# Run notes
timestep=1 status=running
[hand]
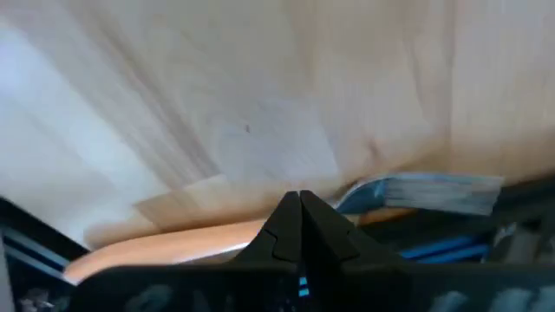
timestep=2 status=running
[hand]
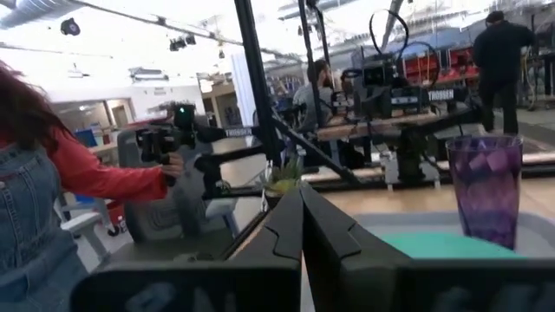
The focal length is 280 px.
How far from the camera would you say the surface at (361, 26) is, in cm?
471.0 cm

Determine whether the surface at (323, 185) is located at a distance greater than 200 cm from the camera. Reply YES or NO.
NO

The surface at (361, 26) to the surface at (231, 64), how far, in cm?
237.6 cm

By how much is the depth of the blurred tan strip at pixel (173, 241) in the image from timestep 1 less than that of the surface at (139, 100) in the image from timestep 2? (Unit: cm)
474.4 cm

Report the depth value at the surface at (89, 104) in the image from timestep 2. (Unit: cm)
449.6 cm

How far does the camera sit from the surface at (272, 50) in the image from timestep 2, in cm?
502.7 cm

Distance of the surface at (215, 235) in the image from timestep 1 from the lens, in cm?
14.3 cm

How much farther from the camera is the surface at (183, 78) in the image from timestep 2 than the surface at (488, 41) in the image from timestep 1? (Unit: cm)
504.5 cm

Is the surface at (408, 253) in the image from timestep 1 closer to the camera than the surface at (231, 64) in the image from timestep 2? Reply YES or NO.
YES

